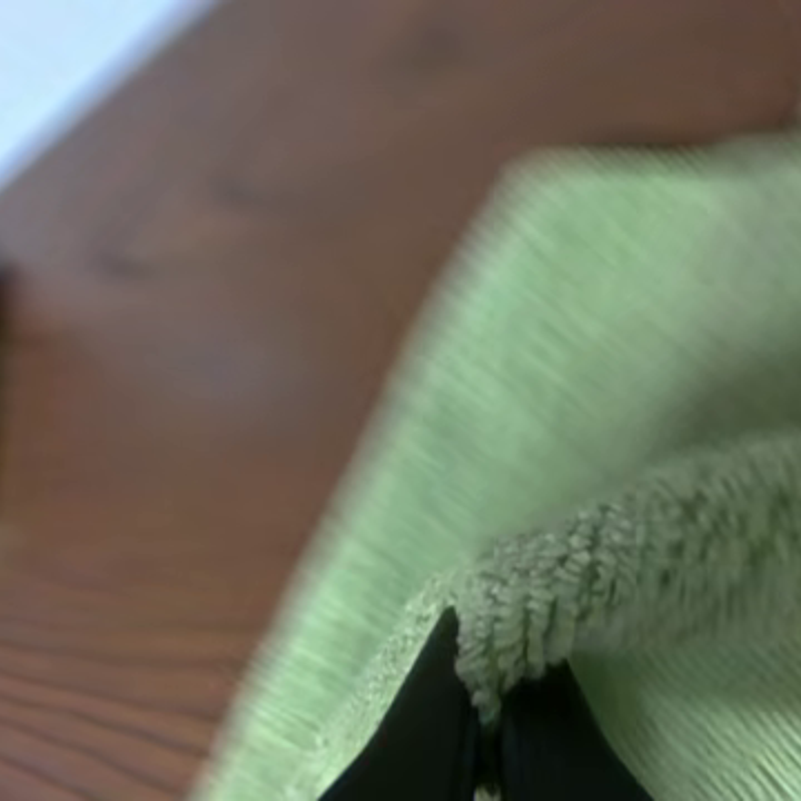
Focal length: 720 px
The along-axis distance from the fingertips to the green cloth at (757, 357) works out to 6.3 centimetres.
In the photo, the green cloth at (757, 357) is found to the right of the gripper.
